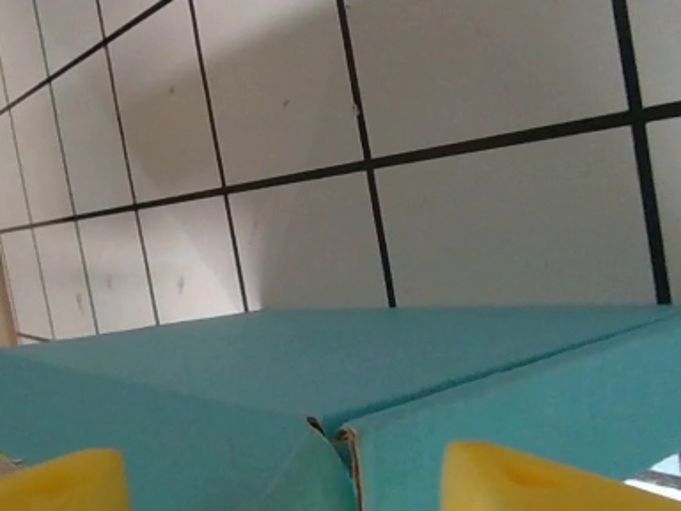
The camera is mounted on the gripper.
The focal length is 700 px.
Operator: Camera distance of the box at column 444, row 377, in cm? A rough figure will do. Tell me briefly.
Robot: Looking through the camera, the box at column 444, row 377 is about 13 cm away.
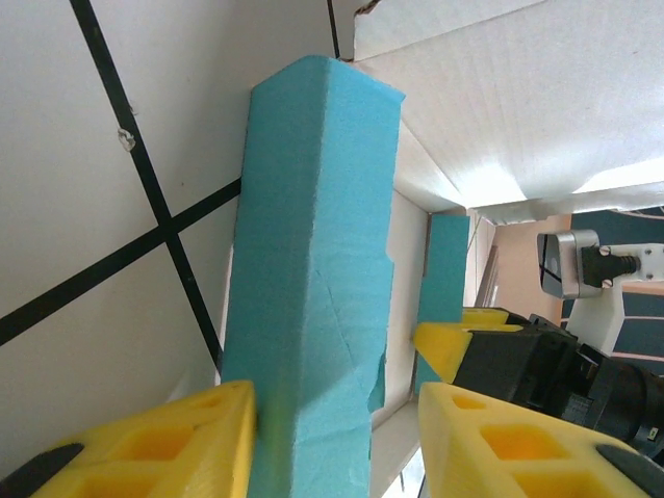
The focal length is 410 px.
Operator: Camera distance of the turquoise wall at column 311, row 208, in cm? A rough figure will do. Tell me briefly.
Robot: Looking through the camera, the turquoise wall at column 311, row 208 is about 9 cm away.
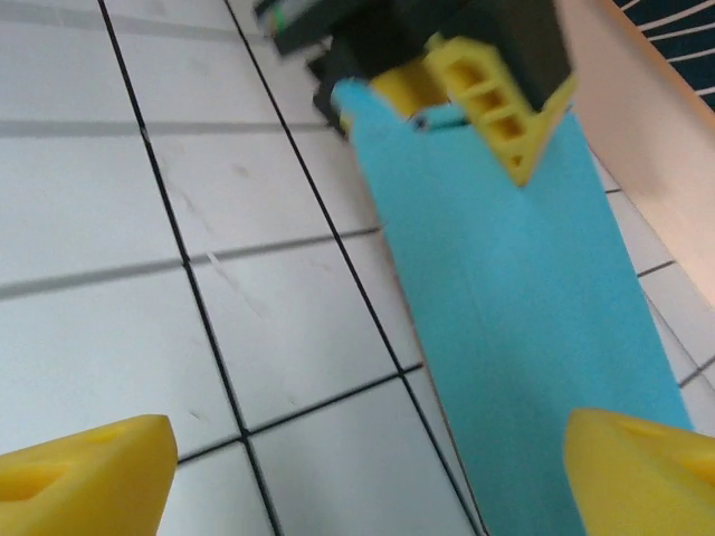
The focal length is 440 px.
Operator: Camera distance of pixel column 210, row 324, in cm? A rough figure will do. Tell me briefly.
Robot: Looking through the camera, pixel column 210, row 324 is about 23 cm away.
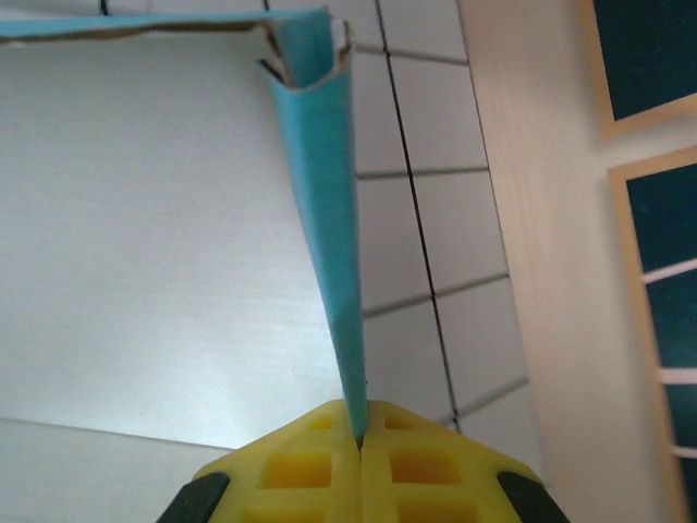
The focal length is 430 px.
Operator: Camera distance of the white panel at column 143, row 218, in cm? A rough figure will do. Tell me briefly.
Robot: Looking through the camera, the white panel at column 143, row 218 is about 18 cm away.
